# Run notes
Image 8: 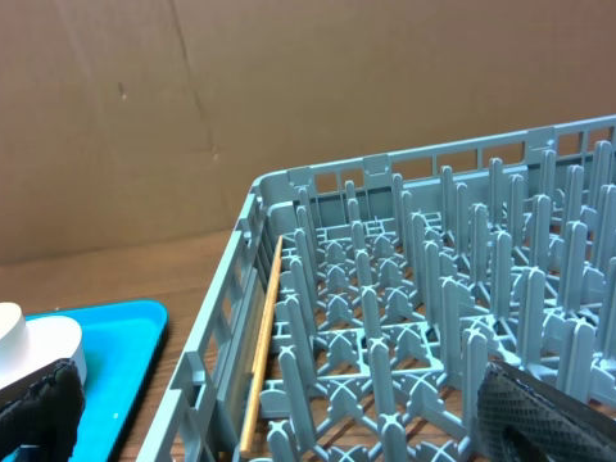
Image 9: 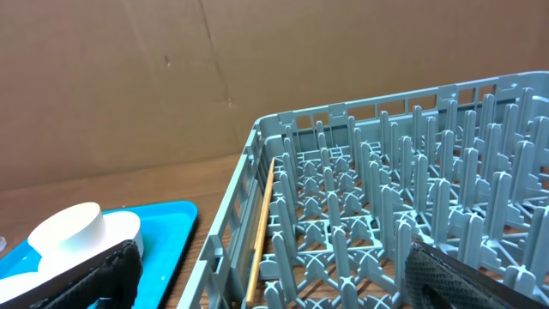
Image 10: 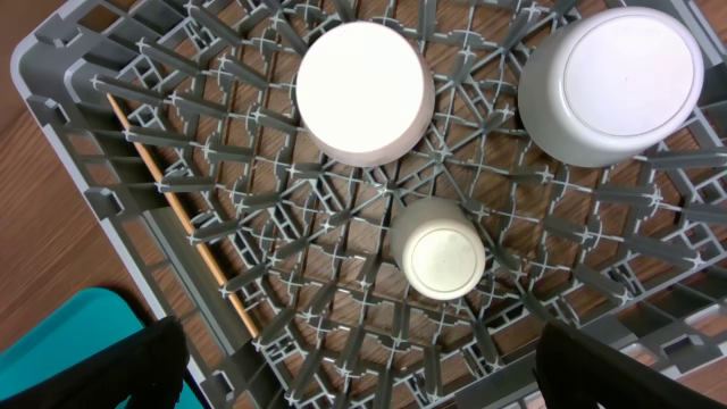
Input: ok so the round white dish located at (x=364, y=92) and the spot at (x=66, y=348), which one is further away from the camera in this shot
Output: The spot at (x=66, y=348).
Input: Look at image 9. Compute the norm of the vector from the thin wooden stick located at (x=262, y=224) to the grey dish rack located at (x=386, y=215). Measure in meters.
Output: ~0.152 m.
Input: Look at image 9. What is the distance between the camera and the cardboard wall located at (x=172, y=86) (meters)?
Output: ~0.585 m.
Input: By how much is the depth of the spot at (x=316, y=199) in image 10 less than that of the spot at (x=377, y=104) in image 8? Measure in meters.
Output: 0.180 m.
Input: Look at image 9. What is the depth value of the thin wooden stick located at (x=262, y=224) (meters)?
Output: ~0.359 m.
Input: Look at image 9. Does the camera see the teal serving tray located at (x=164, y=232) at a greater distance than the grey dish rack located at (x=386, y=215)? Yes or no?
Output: Yes.
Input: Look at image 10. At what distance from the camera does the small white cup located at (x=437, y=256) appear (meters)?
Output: ~0.254 m.
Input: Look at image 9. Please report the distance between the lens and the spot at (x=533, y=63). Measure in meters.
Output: ~0.523 m.
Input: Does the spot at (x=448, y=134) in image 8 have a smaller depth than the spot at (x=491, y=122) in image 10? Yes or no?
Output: No.
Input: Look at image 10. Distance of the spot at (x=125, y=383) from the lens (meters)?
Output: ~0.072 m.
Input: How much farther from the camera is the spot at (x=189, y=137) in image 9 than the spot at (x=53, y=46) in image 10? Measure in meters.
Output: 0.315 m.
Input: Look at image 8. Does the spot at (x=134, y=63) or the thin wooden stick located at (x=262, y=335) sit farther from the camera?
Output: The spot at (x=134, y=63).
